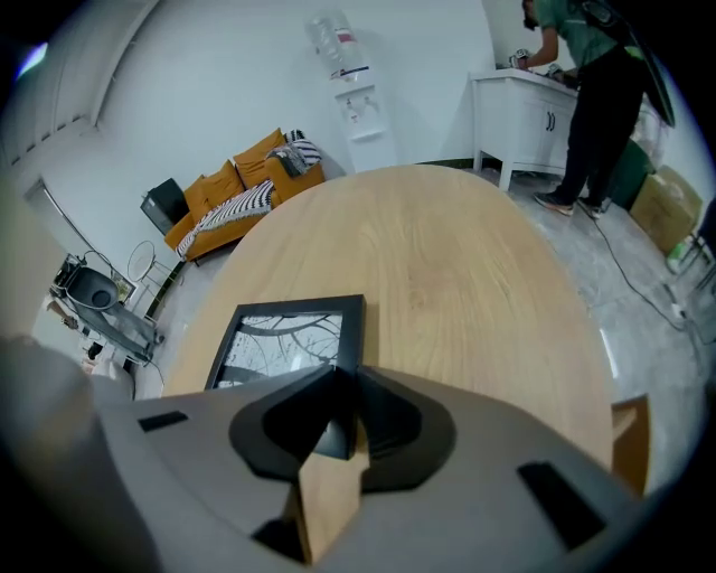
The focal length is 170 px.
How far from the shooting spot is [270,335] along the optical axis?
0.484 feet

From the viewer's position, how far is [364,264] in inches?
7.01

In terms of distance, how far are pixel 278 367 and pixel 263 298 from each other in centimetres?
10.0

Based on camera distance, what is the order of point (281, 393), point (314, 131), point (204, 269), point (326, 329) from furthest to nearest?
point (204, 269) > point (314, 131) > point (326, 329) > point (281, 393)

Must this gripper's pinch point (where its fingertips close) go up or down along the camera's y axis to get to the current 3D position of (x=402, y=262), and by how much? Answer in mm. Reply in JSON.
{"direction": "up", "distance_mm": 77}

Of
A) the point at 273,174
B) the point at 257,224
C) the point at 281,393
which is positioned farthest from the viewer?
the point at 273,174

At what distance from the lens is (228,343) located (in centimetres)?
15.7

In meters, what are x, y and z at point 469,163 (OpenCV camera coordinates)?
(1.055, -1.074, 1.105)

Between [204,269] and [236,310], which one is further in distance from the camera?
[204,269]

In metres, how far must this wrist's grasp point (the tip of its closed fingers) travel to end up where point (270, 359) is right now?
0.067

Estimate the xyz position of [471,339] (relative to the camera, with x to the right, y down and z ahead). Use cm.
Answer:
(8.8, 3.9, 10.4)

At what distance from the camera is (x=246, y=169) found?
112.3 centimetres

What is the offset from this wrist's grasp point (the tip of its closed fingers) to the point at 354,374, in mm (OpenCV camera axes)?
(10, 10, 5)

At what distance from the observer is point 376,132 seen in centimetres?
83.2

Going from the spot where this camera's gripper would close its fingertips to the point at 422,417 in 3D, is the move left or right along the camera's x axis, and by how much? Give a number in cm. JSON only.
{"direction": "right", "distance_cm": 3.5}

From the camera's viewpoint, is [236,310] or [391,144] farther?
[391,144]

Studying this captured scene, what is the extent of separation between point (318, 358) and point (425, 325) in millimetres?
87

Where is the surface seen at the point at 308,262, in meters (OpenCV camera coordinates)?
(-0.052, -0.030, 0.209)

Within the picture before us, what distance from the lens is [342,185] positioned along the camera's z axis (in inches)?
13.29

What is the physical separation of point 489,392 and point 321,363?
12.2 cm

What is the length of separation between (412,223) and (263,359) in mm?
219

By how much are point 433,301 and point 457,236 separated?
0.088m

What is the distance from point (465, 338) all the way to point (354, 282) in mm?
110

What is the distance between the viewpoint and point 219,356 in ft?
0.485

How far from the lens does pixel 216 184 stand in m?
1.209

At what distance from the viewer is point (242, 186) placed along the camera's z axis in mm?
1284
